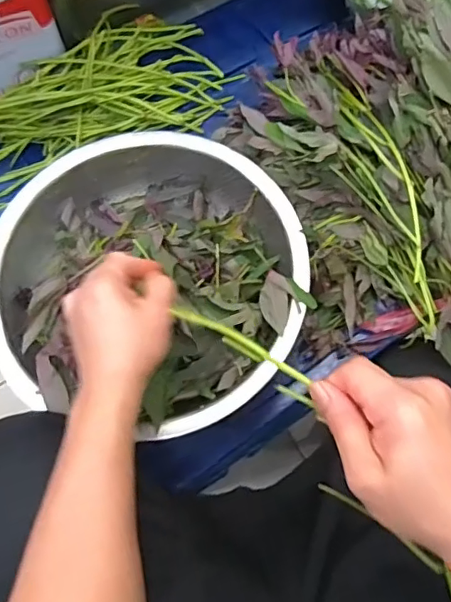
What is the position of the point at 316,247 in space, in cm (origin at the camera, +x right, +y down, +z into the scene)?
(11.1, -6.5, 62.4)

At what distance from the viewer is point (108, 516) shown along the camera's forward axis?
0.391 metres

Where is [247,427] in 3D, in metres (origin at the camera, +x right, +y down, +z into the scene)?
(0.027, 0.149, 0.658)

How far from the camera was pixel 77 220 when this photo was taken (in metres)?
0.660

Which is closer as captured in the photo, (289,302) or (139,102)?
(289,302)

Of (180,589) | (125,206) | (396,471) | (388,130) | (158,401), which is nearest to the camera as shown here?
(396,471)

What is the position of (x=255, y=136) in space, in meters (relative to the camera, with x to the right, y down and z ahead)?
(0.036, -0.201, 0.619)

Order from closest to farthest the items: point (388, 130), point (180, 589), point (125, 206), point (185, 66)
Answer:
point (180, 589)
point (388, 130)
point (125, 206)
point (185, 66)

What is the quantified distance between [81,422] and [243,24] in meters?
0.655

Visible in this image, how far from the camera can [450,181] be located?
61.3cm

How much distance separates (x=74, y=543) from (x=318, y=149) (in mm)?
450

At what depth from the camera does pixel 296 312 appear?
22.33 inches

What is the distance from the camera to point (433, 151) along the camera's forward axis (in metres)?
0.605

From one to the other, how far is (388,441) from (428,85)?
0.461 metres

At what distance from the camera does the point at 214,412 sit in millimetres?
549

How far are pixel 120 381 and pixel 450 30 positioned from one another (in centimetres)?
56.6

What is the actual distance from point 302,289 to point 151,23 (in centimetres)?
52.0

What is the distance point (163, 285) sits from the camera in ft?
1.568

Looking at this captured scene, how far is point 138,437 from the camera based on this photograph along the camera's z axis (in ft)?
1.740

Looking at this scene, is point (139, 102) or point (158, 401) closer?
point (158, 401)

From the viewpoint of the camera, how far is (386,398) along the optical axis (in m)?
0.323

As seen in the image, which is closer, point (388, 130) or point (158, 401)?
point (158, 401)

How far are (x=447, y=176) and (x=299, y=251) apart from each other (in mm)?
208
